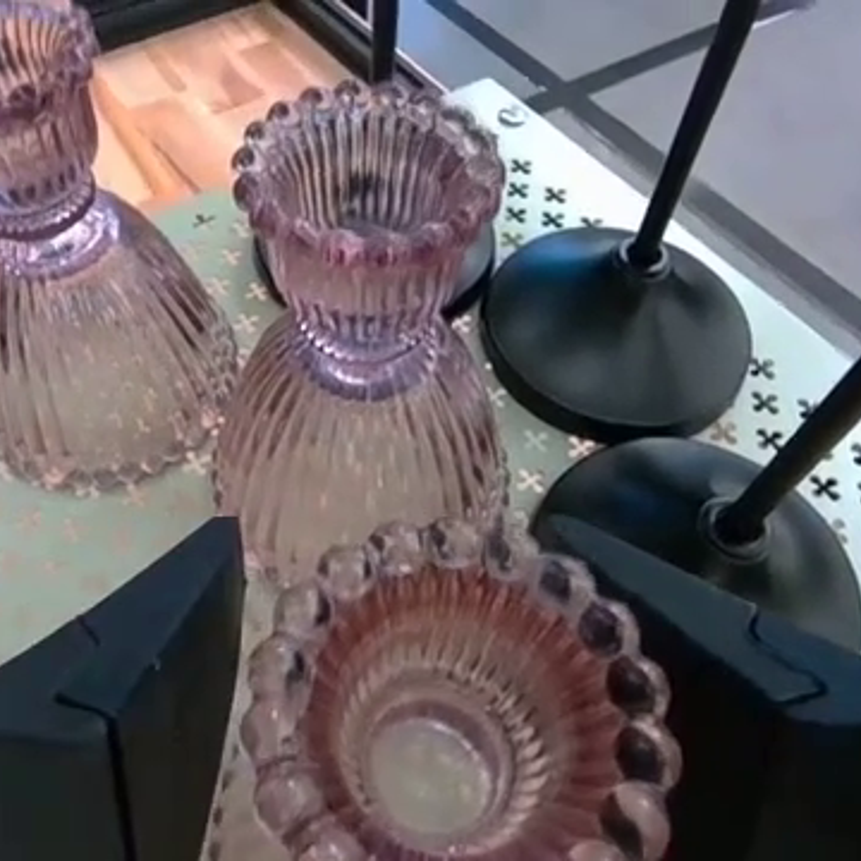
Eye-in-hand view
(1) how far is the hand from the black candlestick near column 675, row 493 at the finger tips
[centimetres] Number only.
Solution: 7.1
